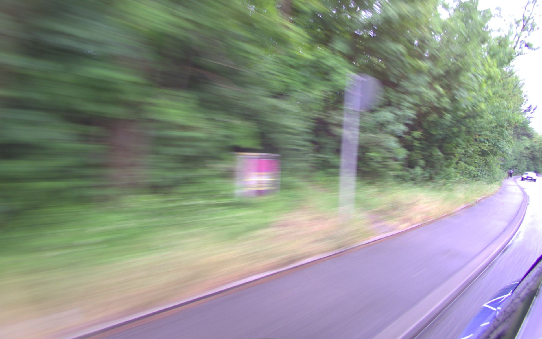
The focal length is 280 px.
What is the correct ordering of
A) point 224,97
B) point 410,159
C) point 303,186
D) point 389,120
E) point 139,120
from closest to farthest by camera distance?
point 139,120
point 224,97
point 303,186
point 389,120
point 410,159

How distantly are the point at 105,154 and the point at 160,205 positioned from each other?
3.52 feet

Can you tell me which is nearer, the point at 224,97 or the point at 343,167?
the point at 224,97

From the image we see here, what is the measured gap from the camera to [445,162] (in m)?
14.2

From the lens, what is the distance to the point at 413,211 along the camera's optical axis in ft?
22.3

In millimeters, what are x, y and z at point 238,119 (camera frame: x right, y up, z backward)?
(-617, 944, -5883)

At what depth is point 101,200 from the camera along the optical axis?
159 inches

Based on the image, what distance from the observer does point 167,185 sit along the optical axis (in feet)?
14.4

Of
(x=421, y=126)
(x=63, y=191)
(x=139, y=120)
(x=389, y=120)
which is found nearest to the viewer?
(x=63, y=191)

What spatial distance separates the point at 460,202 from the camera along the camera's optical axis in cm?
850

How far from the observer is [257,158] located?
5.61 meters

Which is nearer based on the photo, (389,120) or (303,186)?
(303,186)

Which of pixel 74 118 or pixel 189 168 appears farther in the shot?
pixel 189 168

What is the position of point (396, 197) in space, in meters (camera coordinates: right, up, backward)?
(3.42, -0.79, -7.42)

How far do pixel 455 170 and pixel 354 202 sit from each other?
12.5m

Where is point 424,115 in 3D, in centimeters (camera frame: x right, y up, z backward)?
(566, 176, -1007)

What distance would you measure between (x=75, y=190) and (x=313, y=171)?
21.1 feet

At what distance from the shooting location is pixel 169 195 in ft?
14.4

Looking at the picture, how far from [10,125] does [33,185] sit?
0.68m

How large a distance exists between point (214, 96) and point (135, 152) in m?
1.63

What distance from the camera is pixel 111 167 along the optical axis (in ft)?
13.1

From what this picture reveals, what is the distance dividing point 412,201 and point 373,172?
2343 millimetres

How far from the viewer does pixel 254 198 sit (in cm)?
544
